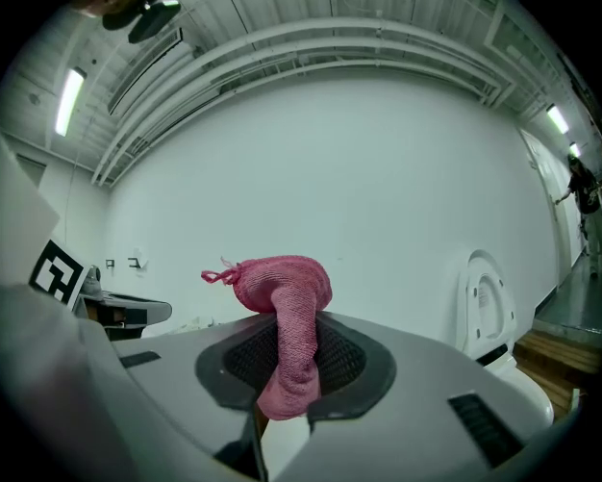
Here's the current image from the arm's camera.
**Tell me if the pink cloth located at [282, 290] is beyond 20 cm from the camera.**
no

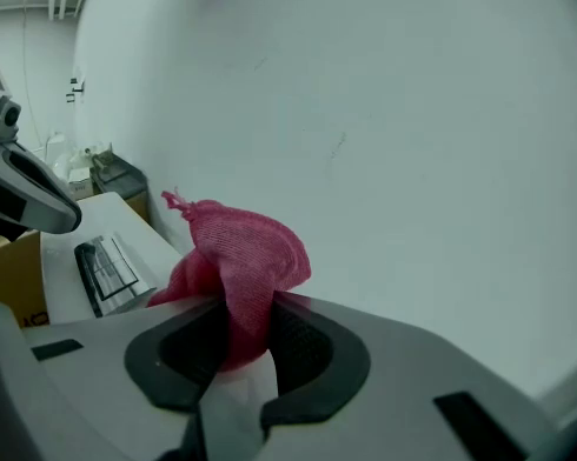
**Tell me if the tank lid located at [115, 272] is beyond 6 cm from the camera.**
yes

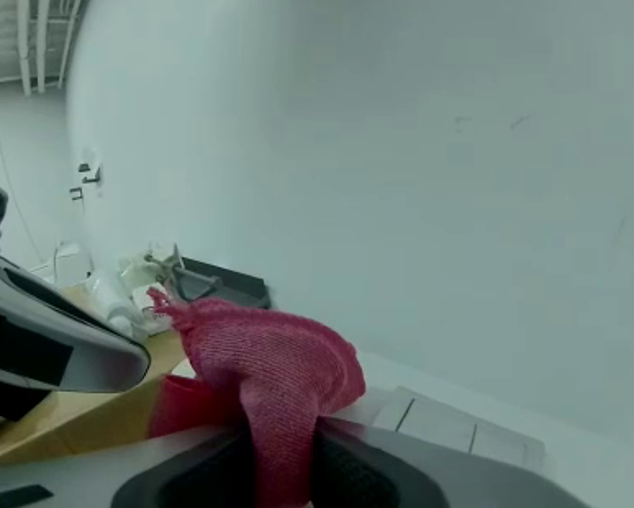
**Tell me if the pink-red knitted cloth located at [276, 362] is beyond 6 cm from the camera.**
yes

